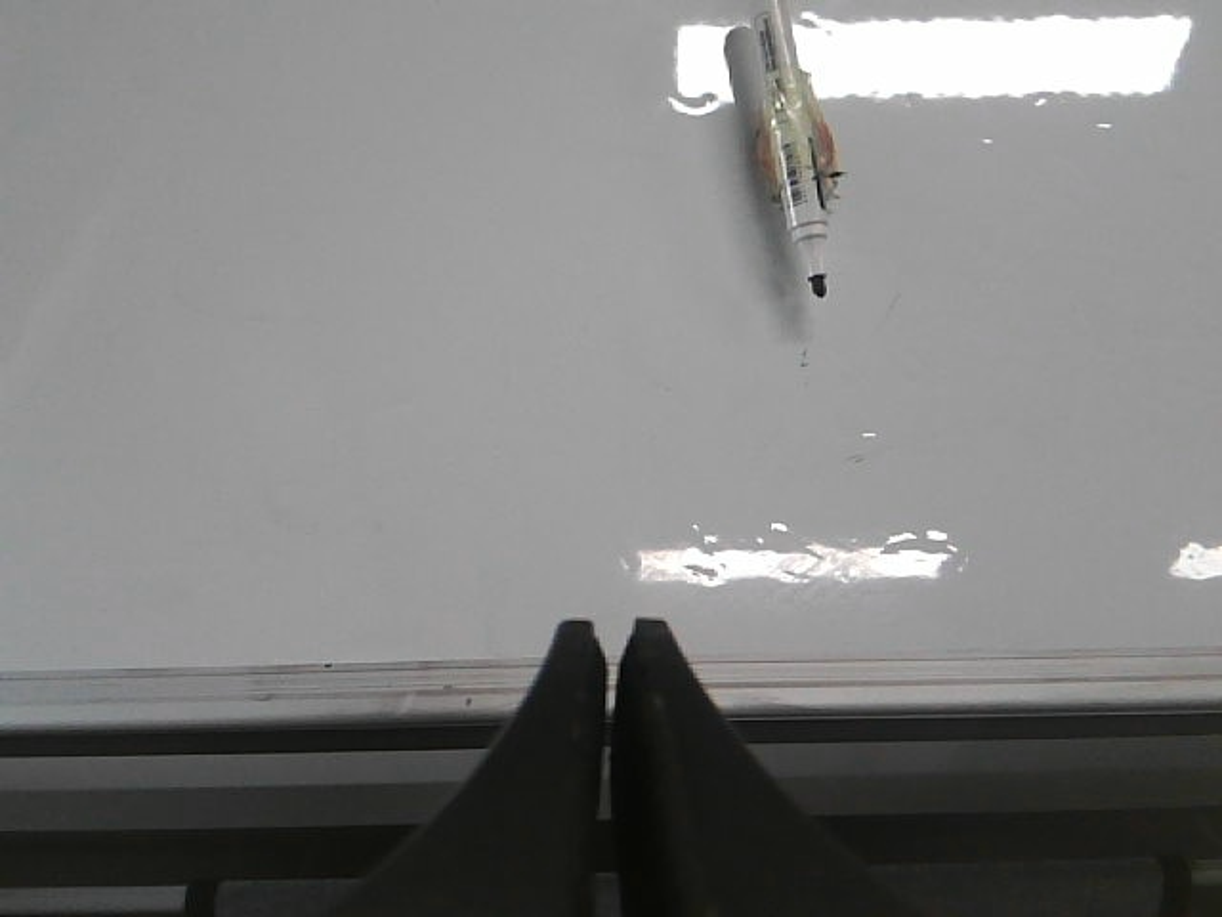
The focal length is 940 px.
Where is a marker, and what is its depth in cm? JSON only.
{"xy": [795, 148], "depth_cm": 34.1}
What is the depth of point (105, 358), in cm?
33.6
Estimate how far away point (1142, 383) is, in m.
0.351
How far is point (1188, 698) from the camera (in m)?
0.321
